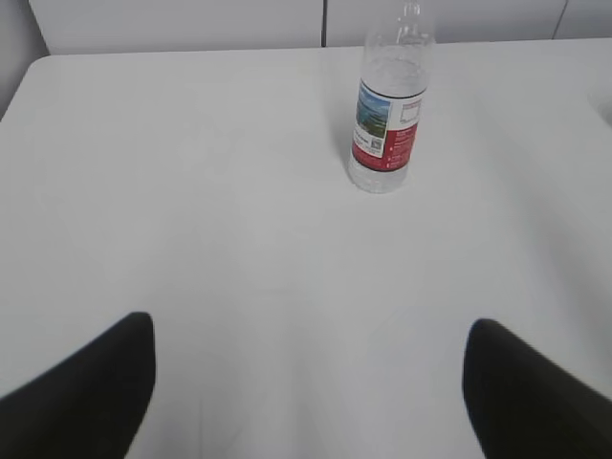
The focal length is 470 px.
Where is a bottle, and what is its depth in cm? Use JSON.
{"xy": [400, 40], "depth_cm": 37.8}
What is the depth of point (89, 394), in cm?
8.2
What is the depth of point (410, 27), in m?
0.376
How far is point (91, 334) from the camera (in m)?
0.387
